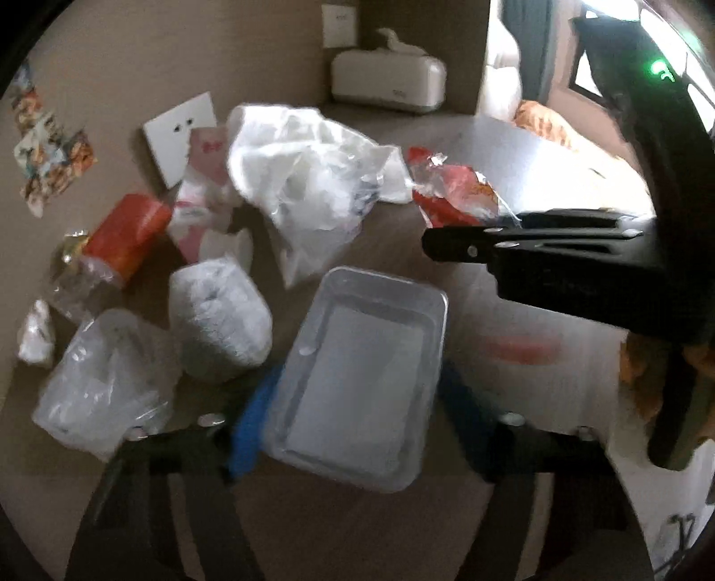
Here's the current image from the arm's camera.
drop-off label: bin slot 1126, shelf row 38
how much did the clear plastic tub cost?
can't tell from a photo
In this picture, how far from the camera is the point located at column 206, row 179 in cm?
About 18.1 centimetres.
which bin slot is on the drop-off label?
slot 1126
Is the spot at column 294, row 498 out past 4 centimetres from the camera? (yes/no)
Yes.
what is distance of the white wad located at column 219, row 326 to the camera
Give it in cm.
About 9.5 centimetres.
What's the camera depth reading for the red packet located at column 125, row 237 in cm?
About 13.1 centimetres.
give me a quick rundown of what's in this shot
A clear plastic tub sits between gripper jaws on a desk strewn with crumpled bags, wrappers and a grey-white wad, with another black gripper reaching in from the right.
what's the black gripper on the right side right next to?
a crumpled red and clear wrapper
